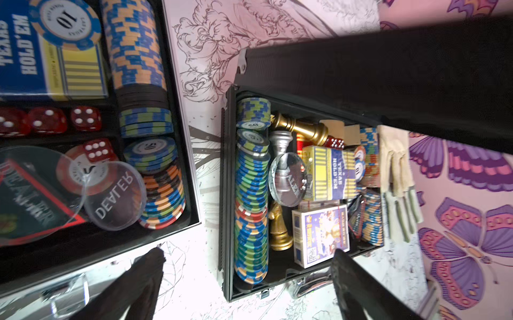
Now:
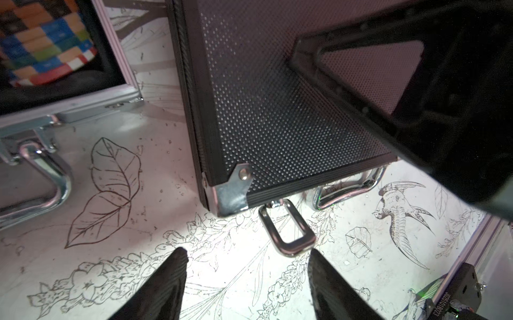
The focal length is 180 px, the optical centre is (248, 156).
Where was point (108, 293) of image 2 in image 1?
out of view
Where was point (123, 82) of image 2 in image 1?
[198, 221]
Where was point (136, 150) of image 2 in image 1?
[184, 249]
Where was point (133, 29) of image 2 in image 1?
[199, 166]
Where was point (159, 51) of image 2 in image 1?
[212, 180]
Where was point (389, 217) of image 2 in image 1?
hidden
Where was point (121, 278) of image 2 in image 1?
out of view
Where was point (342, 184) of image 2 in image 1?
[314, 275]
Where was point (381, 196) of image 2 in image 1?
hidden
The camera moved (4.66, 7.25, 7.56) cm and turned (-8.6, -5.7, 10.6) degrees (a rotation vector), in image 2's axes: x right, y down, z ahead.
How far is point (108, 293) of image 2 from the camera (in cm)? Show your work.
Same point in image 1: out of view, so can't triangulate
Depth ≈ 11.5 cm
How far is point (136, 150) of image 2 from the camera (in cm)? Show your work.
Same point in image 1: (184, 249)
Lens distortion: small, but non-square pixels can throw off triangulation
Depth ≈ 12.4 cm
